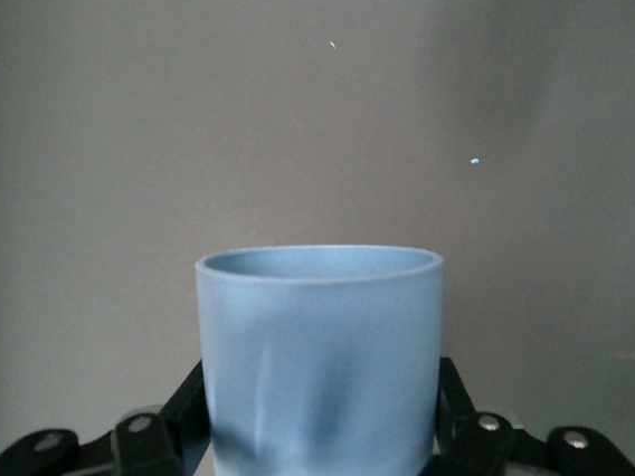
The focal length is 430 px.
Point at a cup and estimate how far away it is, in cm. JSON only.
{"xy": [322, 334], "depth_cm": 10.4}
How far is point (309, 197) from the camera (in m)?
0.402
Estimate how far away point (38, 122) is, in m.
0.388
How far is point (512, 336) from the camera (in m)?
0.441
